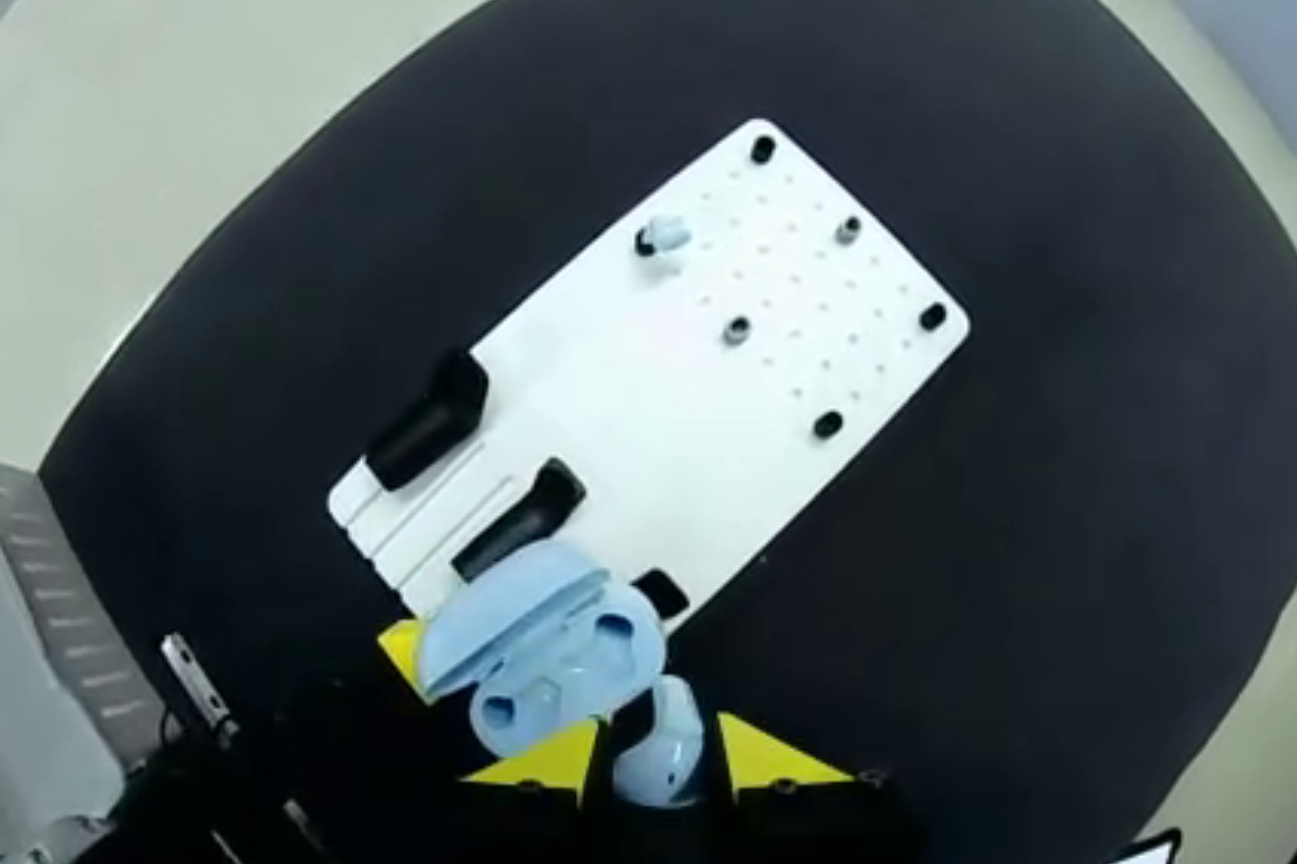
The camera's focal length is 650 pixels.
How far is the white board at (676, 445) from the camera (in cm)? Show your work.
Actual size ≈ 15.8 cm
Edge pixels: (531, 297), (770, 541)
Apparent size = √((770 − 531)² + (541 − 297)²) = 342 px
Depth = focal length × actual size ÷ apparent size = 650 × 15.8 ÷ 342 = 30.0 cm
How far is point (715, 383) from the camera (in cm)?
29.0
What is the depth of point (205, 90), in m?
0.294
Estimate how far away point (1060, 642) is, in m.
0.294
